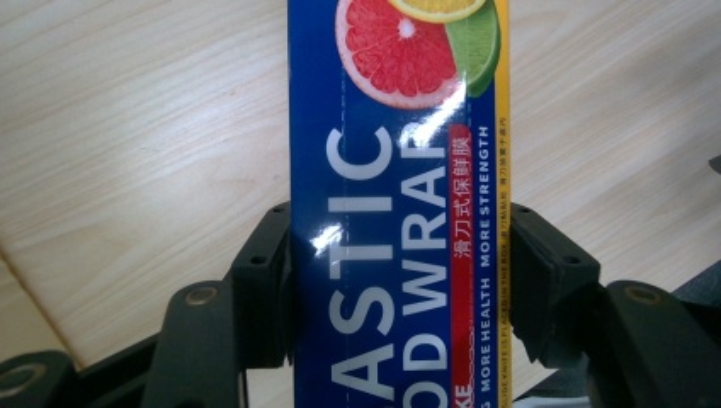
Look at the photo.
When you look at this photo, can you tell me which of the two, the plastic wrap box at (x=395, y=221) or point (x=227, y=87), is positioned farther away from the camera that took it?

point (x=227, y=87)

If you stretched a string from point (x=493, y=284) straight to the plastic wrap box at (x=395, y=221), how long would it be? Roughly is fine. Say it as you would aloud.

three centimetres

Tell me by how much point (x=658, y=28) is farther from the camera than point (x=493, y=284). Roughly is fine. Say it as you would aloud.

nineteen centimetres

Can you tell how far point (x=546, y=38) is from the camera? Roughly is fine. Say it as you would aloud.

twenty-five centimetres

